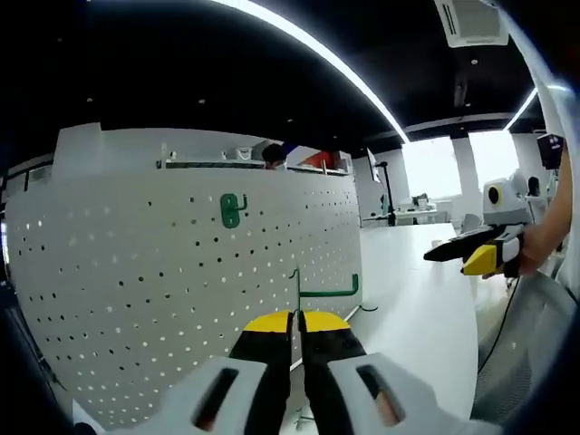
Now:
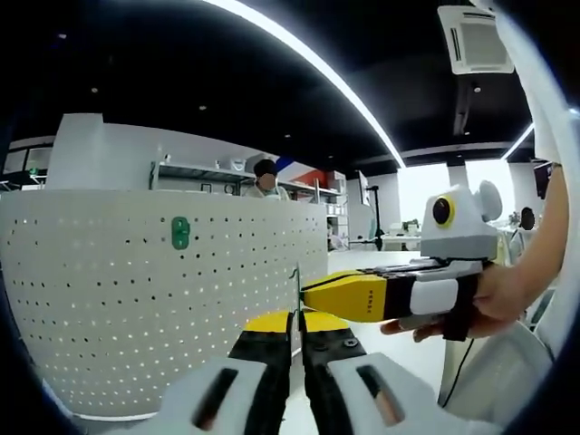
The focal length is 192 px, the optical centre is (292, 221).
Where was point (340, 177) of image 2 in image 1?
[345, 156]
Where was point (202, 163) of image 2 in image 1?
[208, 156]
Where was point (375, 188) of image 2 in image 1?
[384, 165]
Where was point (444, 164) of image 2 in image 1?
[448, 137]
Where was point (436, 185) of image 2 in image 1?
[441, 158]
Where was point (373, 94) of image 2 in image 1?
[372, 72]
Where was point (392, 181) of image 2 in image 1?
[398, 157]
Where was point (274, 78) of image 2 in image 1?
[271, 64]
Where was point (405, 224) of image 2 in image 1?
[415, 199]
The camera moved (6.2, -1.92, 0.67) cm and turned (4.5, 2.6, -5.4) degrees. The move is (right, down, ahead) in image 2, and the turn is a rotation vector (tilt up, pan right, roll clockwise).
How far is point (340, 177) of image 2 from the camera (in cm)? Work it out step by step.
Match in image 1: (345, 156)
Lens distortion: small
Corrected for the turn = (345, 156) rotated by (-4.5, -2.6, 5.4) degrees = (340, 178)
Shift in y = 178 - 177 = 1 px, too small to triangulate
Depth ≈ 474.6 cm
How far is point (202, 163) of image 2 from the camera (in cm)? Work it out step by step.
Match in image 1: (208, 156)
Lens distortion: too large to triangulate
Depth ≈ 262.4 cm
